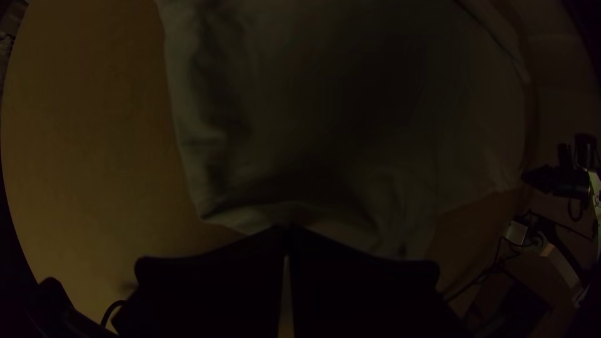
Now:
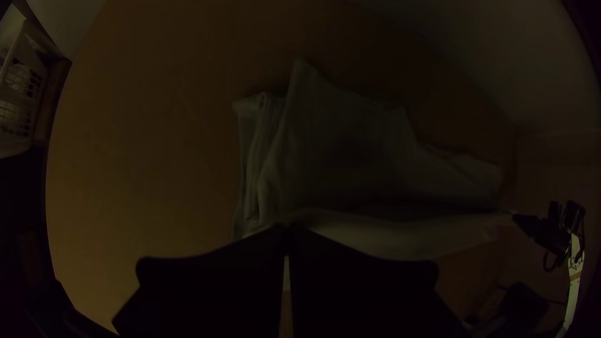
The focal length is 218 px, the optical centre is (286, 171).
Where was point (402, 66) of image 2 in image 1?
out of view
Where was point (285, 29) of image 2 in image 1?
out of view
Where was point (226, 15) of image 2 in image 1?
out of view
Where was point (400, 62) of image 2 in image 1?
out of view
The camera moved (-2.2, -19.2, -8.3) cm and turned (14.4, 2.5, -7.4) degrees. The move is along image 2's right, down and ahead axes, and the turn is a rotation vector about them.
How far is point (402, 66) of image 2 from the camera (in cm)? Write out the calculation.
Same point in image 1: out of view, so can't triangulate
Estimated depth ≈ 28.7 cm
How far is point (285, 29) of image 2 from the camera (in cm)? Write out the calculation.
Same point in image 1: out of view, so can't triangulate
Estimated depth ≈ 24.1 cm
